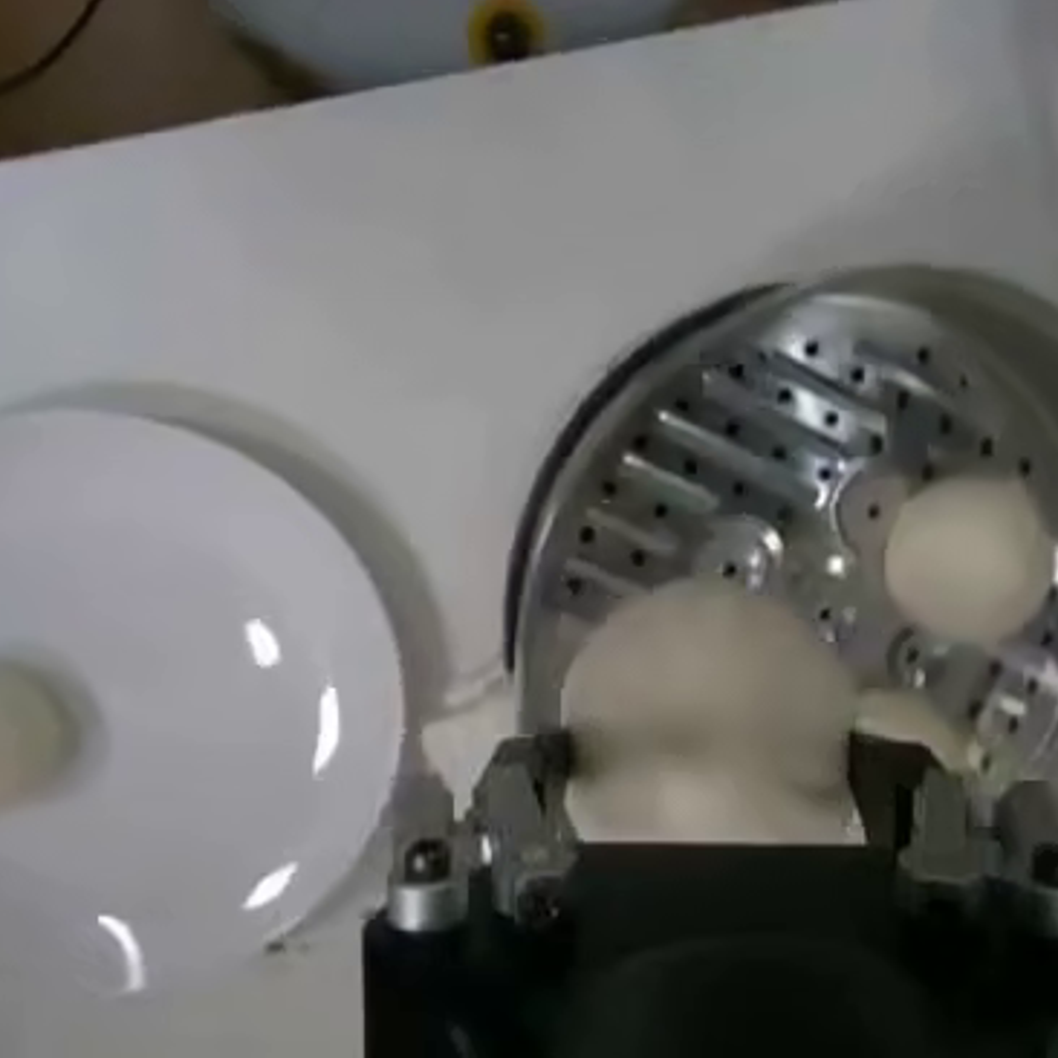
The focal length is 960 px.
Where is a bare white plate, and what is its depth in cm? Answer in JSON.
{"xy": [79, 542], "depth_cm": 49.7}
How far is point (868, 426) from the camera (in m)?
0.43
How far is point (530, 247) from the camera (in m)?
0.53
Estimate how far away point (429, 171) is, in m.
0.52
